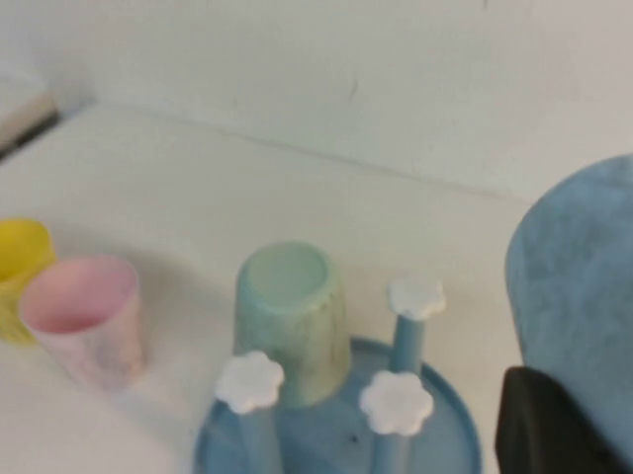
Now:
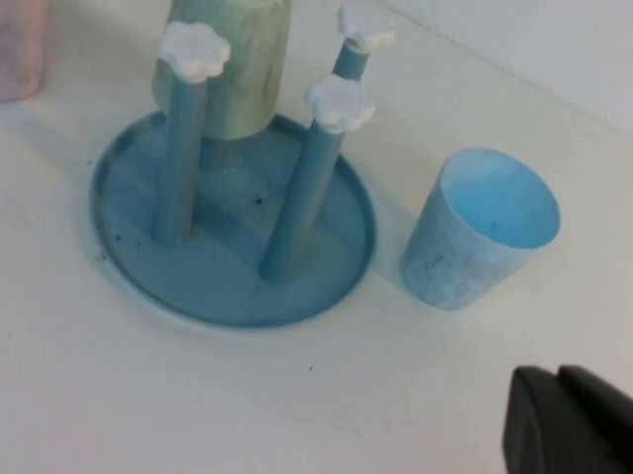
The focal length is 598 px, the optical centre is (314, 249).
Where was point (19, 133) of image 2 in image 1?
[129, 419]
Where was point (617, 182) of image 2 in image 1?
out of view
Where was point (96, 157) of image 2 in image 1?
[197, 427]
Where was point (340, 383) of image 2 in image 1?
out of view
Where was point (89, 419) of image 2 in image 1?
out of view
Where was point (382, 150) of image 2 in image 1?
[470, 345]
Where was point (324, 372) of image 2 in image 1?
out of view
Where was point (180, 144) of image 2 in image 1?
[258, 451]
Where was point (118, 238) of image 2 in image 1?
out of view
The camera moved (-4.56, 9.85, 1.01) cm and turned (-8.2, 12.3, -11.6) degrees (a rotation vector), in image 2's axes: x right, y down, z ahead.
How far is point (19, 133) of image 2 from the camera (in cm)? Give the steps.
Same point in image 1: (129, 419)
Lens distortion: small
Without the rotation = (129, 419) rotated by (8.2, -12.3, 11.6) degrees = (-41, 285)
Shift in y = 285 - 133 = 152 px
Pixels from centre = 285 - 249 = 36 px
Depth = (focal length * move down - pixels from centre * move ahead) / shift = (598 * 9.85 - 36 * 1.01) / 152 = (5890.3 - 36.36) / 152 = 5853.94 / 152 = 38.5 cm
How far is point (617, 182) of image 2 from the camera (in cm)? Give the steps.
Same point in image 1: out of view, so can't triangulate
Depth ~ 54.4 cm
